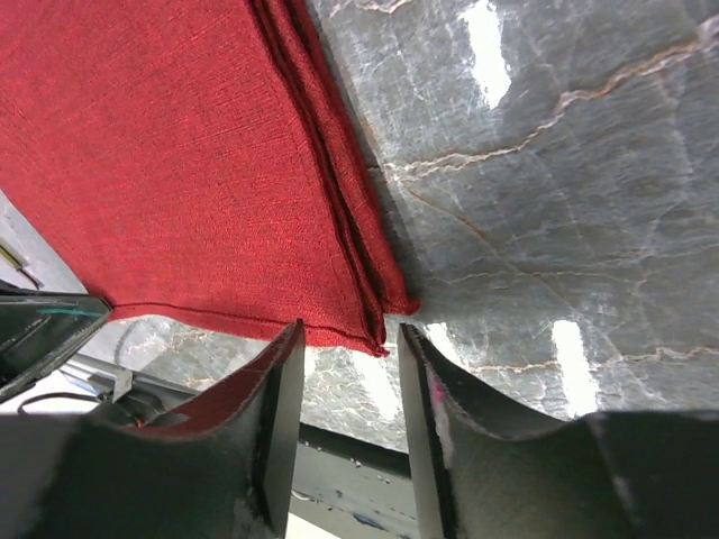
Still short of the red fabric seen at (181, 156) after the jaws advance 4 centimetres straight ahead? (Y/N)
Y
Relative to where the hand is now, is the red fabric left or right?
left
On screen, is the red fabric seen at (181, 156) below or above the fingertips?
above
